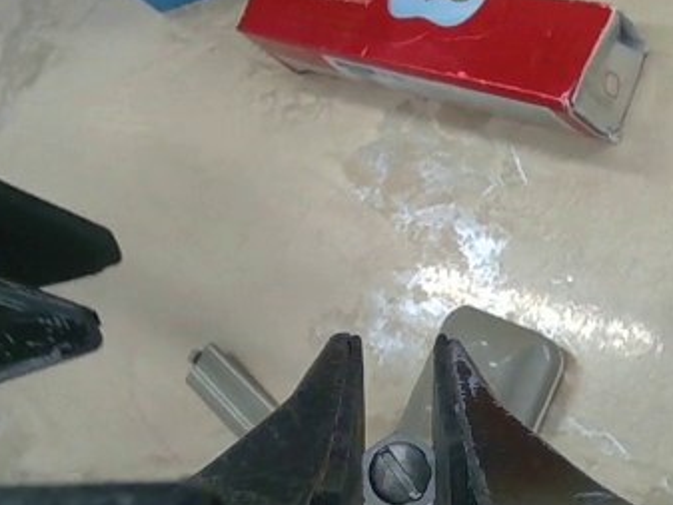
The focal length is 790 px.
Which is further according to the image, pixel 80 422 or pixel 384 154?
pixel 80 422

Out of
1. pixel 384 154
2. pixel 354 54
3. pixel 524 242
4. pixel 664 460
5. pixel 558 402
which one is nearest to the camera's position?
pixel 664 460

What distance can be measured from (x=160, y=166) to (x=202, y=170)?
0.036m

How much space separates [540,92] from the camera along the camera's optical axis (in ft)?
0.906

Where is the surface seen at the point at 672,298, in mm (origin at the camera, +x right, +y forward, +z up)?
(119, 270, -16)

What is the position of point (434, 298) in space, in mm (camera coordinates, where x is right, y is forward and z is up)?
(41, 328, -19)

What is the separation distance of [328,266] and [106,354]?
0.485ft

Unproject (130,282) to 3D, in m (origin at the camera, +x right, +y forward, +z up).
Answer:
(-0.112, 0.445, -0.017)

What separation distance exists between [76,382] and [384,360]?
0.199 metres

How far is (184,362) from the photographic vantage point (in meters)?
0.401

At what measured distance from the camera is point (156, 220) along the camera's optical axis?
17.68 inches

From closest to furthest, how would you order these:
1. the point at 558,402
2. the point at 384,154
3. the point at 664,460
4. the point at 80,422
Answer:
the point at 664,460 < the point at 558,402 < the point at 384,154 < the point at 80,422

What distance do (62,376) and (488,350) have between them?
0.270m

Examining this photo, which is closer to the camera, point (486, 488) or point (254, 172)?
point (486, 488)

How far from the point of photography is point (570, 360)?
0.935ft

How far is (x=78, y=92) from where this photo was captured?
0.540 meters

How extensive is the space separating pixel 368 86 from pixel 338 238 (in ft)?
0.260

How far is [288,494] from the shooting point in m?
0.077

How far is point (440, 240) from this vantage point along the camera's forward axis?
1.099 feet

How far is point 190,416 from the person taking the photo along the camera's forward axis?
38.7 cm

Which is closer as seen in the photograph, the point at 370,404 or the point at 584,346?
the point at 584,346

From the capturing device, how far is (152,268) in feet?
1.438

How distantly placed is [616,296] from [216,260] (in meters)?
0.209
